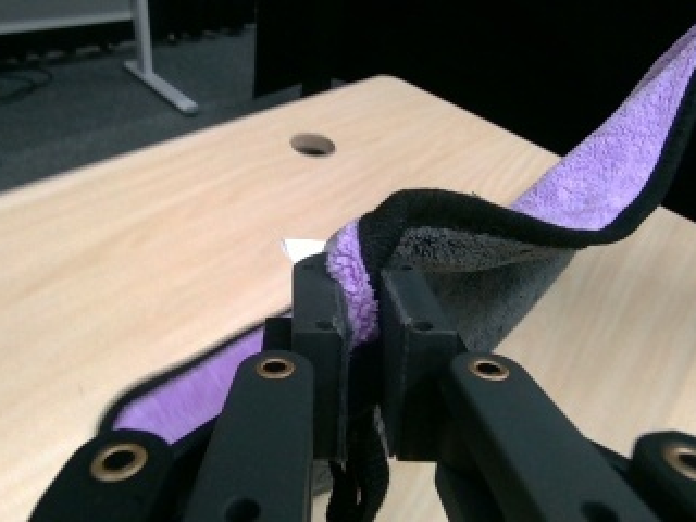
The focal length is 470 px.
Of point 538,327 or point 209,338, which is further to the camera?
point 538,327

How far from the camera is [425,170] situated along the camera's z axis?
50.7 cm

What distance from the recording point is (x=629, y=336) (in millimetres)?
386

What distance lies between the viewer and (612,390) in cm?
34.2

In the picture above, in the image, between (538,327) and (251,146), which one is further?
(251,146)

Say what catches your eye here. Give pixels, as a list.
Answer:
- cloth [505, 262]

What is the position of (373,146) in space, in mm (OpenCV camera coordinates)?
(26, -126, 526)

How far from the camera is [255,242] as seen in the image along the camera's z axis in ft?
1.242

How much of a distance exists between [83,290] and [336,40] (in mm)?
1508

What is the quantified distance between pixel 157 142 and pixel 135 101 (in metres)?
0.353

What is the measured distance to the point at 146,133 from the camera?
5.901 feet

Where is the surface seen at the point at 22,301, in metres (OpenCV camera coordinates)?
(-0.215, 0.027, 0.294)

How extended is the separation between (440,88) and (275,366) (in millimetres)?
1368

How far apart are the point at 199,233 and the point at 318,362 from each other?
1.046 ft

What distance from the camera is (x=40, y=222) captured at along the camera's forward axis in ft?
1.141

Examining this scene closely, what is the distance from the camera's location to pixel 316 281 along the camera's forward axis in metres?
0.096

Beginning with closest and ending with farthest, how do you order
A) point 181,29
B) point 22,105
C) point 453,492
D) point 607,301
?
point 453,492
point 607,301
point 22,105
point 181,29

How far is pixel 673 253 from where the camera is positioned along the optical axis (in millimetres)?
484
